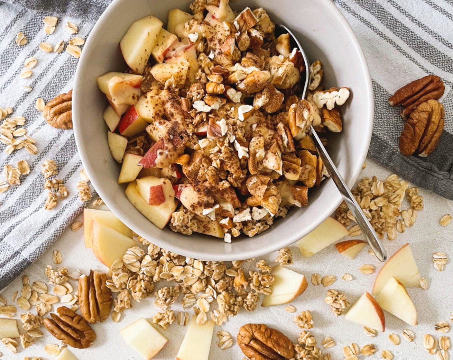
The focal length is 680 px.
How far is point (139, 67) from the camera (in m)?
0.378
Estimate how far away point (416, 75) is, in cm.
42.8
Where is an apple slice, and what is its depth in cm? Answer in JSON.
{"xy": [140, 42], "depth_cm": 37.4}
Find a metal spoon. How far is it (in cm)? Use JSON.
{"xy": [337, 176], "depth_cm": 36.3}
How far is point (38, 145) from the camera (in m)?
0.430
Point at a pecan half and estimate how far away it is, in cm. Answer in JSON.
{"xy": [422, 129], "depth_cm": 41.3}
